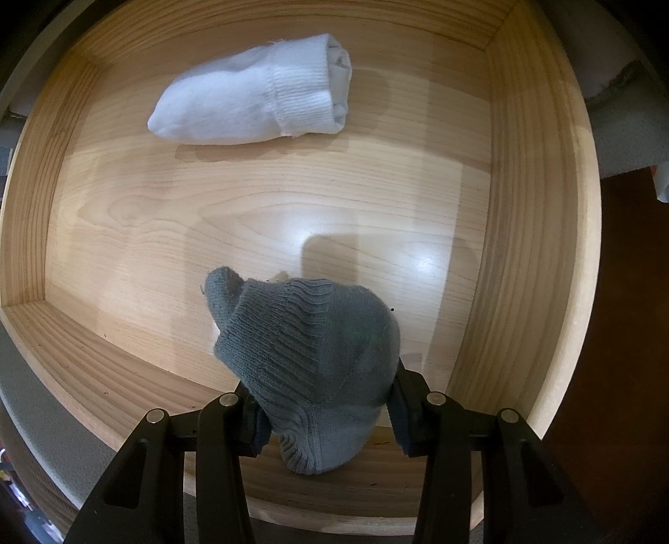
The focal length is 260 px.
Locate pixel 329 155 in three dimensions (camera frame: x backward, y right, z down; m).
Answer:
(-0.122, -0.001, -0.067)

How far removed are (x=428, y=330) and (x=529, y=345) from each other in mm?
60

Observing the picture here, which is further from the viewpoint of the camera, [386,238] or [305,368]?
[386,238]

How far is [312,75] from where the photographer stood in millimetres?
77

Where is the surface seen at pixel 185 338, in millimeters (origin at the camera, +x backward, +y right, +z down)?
(-141, -93, 34)

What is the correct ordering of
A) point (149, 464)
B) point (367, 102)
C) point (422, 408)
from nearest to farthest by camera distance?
point (149, 464)
point (422, 408)
point (367, 102)

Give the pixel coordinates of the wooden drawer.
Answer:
(523, 209)

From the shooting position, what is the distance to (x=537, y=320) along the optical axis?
0.253 feet

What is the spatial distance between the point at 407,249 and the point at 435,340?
0.054 meters

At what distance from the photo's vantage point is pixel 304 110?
0.299 feet

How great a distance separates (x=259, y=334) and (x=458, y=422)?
0.216 ft

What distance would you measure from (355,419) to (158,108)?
16.5 centimetres

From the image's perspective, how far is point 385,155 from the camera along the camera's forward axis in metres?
0.120

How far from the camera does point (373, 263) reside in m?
0.128

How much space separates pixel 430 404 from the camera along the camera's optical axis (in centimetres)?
7.1

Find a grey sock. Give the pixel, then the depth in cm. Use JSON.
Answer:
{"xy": [314, 352], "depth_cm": 7.4}

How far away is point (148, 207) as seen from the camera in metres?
0.132

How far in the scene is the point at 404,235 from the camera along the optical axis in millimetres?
125

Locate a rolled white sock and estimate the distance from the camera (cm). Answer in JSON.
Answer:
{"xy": [259, 92], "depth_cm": 8.1}

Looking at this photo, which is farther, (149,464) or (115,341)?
(115,341)
